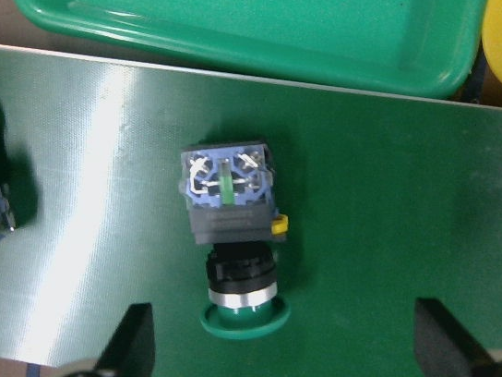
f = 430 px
From the jaws, how far left or right is the green tray at (x=373, y=12)?
A: right: 58 millimetres
B: left: 58 millimetres
Answer:
A
How far off is the green tray at (x=373, y=12) from whoever took this picture?
A: 38 millimetres
B: 70 millimetres
C: 131 millimetres
D: 244 millimetres
Answer:
D
